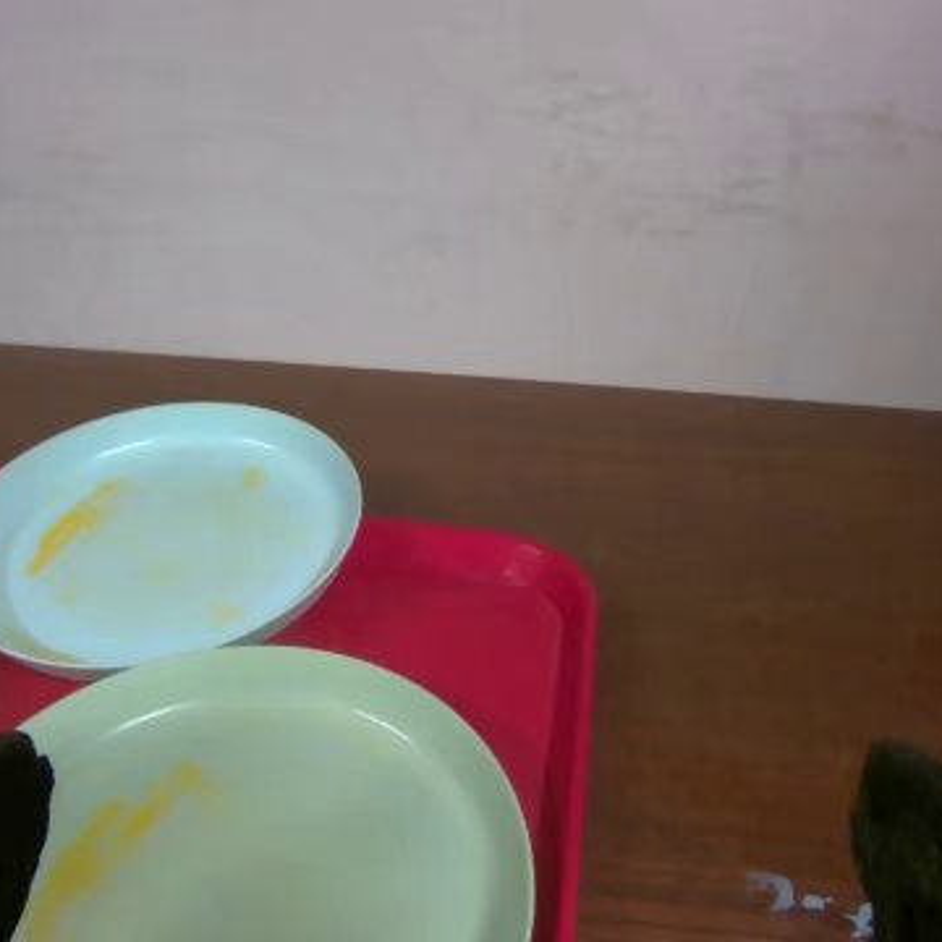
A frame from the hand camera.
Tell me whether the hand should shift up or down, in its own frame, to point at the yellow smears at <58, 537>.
Down
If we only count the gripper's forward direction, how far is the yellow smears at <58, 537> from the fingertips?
Approximately 283 millimeters
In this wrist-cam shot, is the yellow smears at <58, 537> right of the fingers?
No
